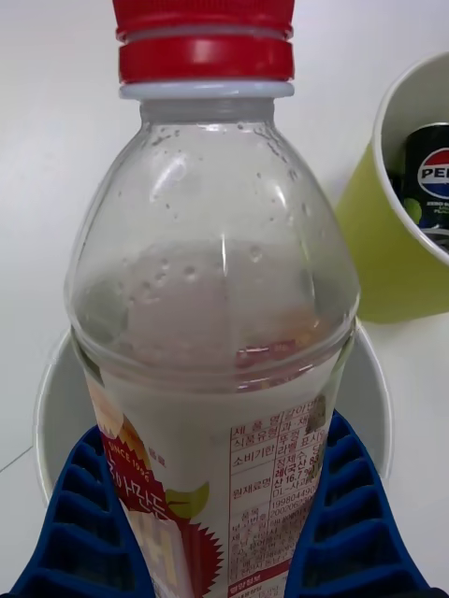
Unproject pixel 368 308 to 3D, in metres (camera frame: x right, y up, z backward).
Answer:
(0.164, -0.009, -0.416)

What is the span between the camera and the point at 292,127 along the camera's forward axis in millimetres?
515

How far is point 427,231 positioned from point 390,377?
0.594ft

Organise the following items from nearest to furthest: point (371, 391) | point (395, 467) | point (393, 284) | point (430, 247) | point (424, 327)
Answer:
point (371, 391) < point (430, 247) < point (393, 284) < point (395, 467) < point (424, 327)

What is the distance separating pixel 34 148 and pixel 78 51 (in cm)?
16.7

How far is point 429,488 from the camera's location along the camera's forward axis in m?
0.410

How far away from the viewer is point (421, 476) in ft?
1.355

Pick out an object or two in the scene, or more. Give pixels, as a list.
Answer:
- bottle (214,308)

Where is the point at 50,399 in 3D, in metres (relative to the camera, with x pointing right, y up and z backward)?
(-0.099, -0.056, -0.209)

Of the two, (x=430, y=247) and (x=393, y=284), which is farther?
(x=393, y=284)

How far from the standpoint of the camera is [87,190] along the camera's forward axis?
19.04 inches

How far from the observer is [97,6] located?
0.553 m

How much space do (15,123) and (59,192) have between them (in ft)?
0.422

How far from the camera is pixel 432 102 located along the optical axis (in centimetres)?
34.0

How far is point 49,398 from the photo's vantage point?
0.208 m

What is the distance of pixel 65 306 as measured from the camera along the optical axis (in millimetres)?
450

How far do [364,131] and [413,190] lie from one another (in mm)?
202

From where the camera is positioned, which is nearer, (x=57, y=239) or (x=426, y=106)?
(x=426, y=106)
